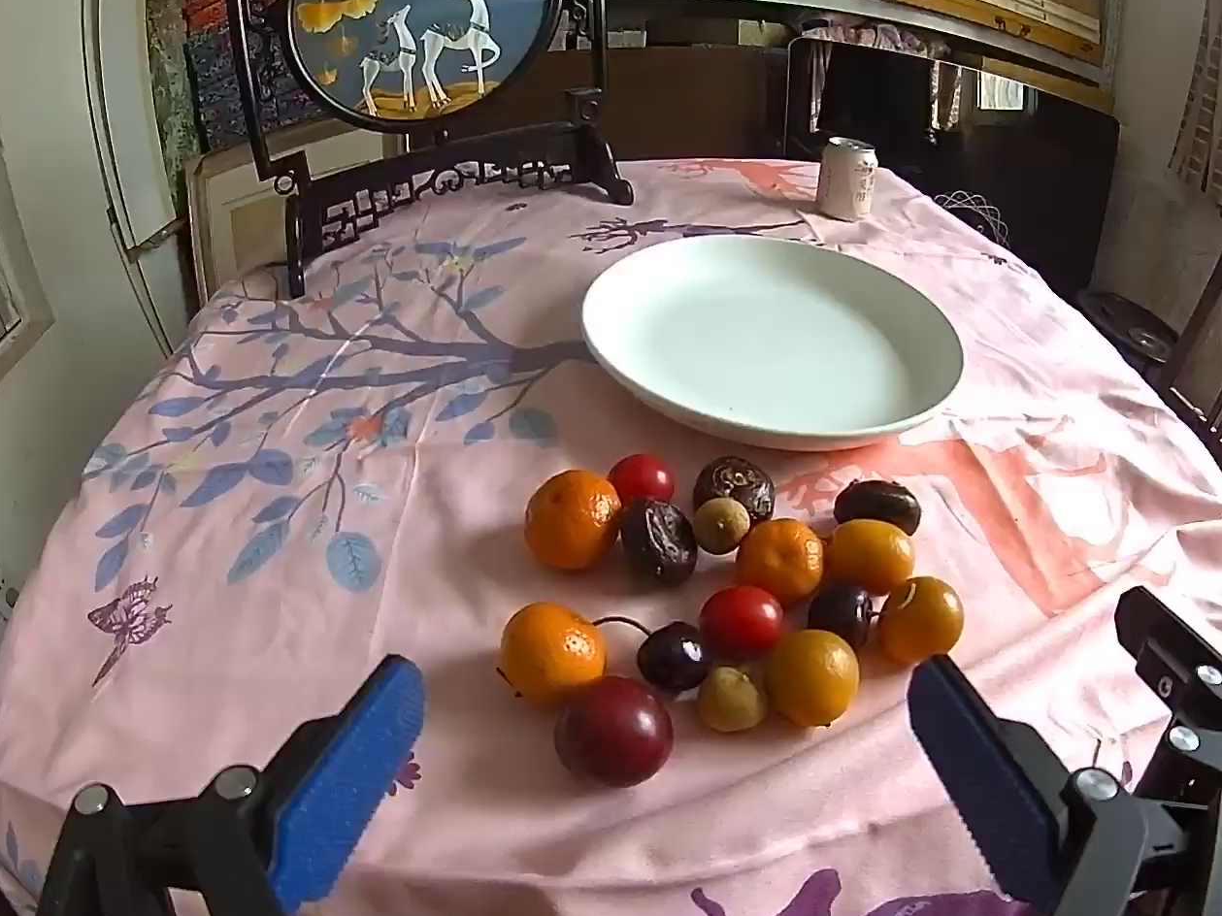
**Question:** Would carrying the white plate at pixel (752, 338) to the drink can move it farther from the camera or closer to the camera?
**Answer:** farther

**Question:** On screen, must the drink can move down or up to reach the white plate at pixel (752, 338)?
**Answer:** down

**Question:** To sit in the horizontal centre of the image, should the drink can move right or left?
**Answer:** left

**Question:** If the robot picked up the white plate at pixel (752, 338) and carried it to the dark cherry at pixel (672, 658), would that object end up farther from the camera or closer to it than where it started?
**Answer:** closer

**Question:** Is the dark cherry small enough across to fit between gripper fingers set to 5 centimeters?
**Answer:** yes

